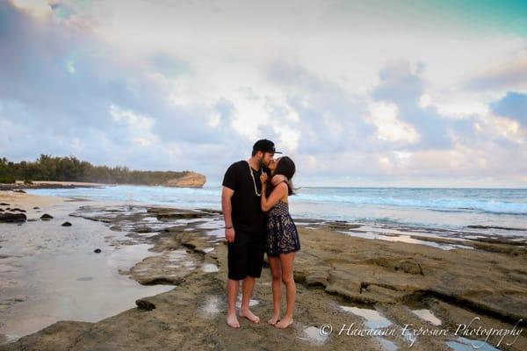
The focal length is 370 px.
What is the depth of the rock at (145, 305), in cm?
466.4
